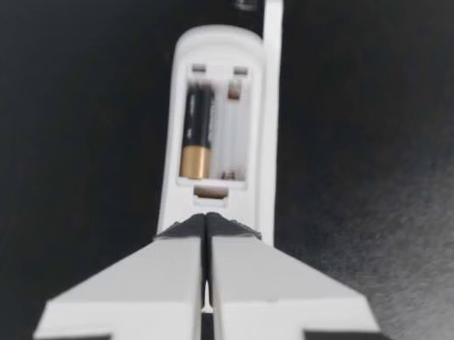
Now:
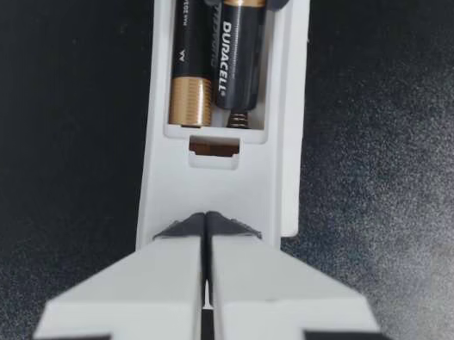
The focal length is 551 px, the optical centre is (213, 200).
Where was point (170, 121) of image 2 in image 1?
[180, 175]
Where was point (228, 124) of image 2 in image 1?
[221, 178]
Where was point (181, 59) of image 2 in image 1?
[188, 135]
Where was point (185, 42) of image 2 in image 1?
[192, 124]
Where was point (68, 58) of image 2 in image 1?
[109, 137]
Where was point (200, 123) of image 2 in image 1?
[201, 177]
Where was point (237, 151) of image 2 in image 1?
[227, 196]
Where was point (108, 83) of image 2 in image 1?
[137, 154]
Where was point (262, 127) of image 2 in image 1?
[244, 179]
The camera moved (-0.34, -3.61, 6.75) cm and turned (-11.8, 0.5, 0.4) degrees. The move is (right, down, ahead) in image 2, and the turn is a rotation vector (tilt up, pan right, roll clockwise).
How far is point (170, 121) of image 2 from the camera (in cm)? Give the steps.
Match in image 1: (180, 175)
Lens distortion: small
With the camera's turn undone = (180, 175) rotated by (11.8, -0.5, -0.4) degrees = (173, 59)
Disparity in y = 59 - 121 = -62 px
Pixels from centre = 59 - 200 = -141 px
Depth = (focal length · move down - pixels from centre · move ahead) / disparity = (551 · (-3.61) - (-141) · 6.75) / (-62) = (-1989.11 - (-951.75)) / (-62) = -1037.36 / (-62) = 16.7 cm
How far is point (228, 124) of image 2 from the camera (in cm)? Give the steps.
Match in image 1: (221, 178)
Lens distortion: small
With the camera's turn undone = (221, 178) rotated by (11.8, -0.5, -0.4) degrees = (216, 62)
Disparity in y = 62 - 124 = -62 px
Pixels from centre = 62 - 200 = -138 px
Depth = (focal length · move down - pixels from centre · move ahead) / disparity = (551 · (-3.61) - (-138) · 6.75) / (-62) = (-1989.11 - (-931.5)) / (-62) = -1057.61 / (-62) = 17.1 cm
